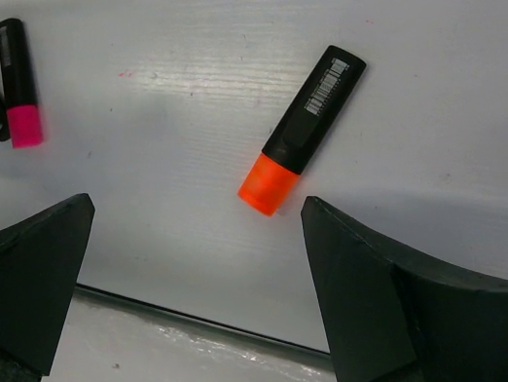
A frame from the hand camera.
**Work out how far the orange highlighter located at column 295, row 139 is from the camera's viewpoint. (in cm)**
Depth: 22.1 centimetres.

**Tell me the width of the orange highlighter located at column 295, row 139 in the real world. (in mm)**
Roughly 26 millimetres.

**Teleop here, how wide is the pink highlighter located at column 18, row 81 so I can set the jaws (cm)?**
Looks like 2.5 centimetres.

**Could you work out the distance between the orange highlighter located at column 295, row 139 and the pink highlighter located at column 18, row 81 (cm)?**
About 22.6 centimetres, straight-line.

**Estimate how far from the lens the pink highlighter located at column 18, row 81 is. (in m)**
Approximately 0.306 metres.

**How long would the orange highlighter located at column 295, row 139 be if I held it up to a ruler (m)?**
around 0.104 metres

